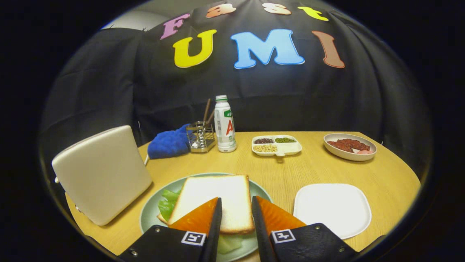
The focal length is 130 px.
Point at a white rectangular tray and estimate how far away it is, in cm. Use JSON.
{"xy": [286, 148], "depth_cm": 40.6}
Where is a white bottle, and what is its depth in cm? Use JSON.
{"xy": [224, 124], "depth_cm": 41.6}
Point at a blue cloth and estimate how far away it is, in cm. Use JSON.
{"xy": [168, 146], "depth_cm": 42.4}
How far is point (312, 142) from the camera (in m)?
0.462
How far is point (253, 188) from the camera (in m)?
0.215
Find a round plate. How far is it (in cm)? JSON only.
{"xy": [148, 219], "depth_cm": 13.5}
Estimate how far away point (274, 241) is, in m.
0.056
